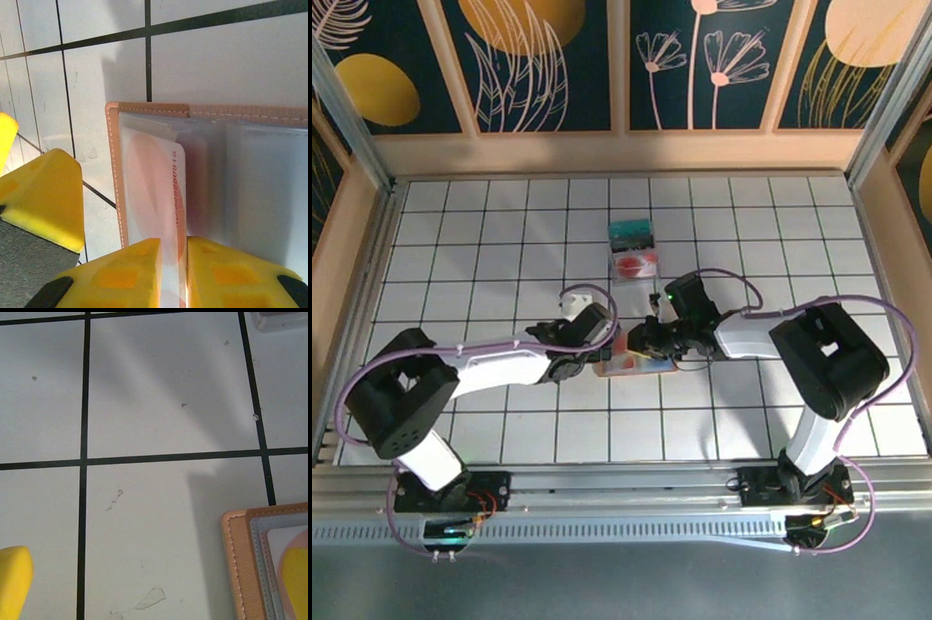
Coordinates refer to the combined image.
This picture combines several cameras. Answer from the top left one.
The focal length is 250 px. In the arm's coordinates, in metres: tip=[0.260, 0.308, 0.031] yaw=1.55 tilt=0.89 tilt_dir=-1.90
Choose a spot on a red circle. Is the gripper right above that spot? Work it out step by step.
Red circle: pixel (155, 173)
Going straight down, the gripper lands at: (184, 244)
Gap right in the picture ~ -0.020 m
Gap up in the picture ~ 0.024 m
Picture right, in the arm's axes = (cos(yaw), sin(yaw)) = (cos(1.55), sin(1.55)) = (0.021, 1.000)
Picture up, in the arm's axes = (-sin(yaw), cos(yaw)) = (-1.000, 0.021)
Move = gap right * picture right + gap up * picture up = -0.020 * (0.021, 1.000) + 0.024 * (-1.000, 0.021) = (-0.024, -0.019) m
New position = tip + move = (0.260, 0.308) + (-0.024, -0.019) = (0.236, 0.289) m
Distance to move = sqrt((-0.024)**2 + (-0.019)**2) = 0.031 m
Lined up (within 0.02 m)? 0.031 >= 0.02, so no
